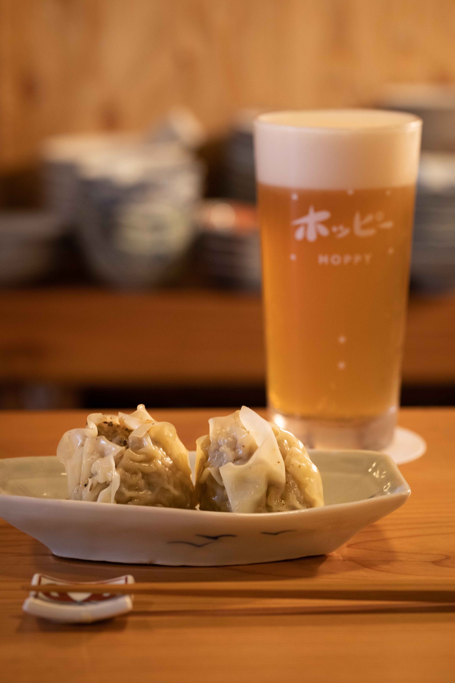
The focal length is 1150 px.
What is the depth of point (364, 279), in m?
0.506
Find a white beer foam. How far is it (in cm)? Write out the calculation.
Location: (337, 149)
Opposite edges: (254, 149), (419, 147)
Size in pixels = sqrt((419 - 254)**2 + (149 - 147)**2) = 165 px
Actual size ~ 7.1 cm
Distance = focal length * actual size / size in pixels = 1150 * 7.1 / 165 = 49.5 cm
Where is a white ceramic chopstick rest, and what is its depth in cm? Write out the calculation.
Location: (77, 602)
Opposite edges: (24, 602), (132, 602)
Size in pixels = 132 - 24 = 108 px
Actual size ~ 3.6 cm
Distance = focal length * actual size / size in pixels = 1150 * 3.6 / 108 = 38.3 cm
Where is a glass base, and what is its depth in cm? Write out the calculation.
Location: (339, 431)
Opposite edges: (270, 419), (393, 434)
Size in pixels = sqrt((393 - 270)**2 + (434 - 419)**2) = 124 px
Actual size ~ 5.6 cm
Distance = focal length * actual size / size in pixels = 1150 * 5.6 / 124 = 51.9 cm
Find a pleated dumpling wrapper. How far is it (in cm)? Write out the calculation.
Location: (127, 461)
Opposite edges: (58, 447), (190, 475)
Size in pixels = sqrt((190 - 58)**2 + (475 - 447)**2) = 135 px
Actual size ~ 5.0 cm
Distance = focal length * actual size / size in pixels = 1150 * 5.0 / 135 = 42.6 cm
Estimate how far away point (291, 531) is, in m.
0.409
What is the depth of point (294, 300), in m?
0.516
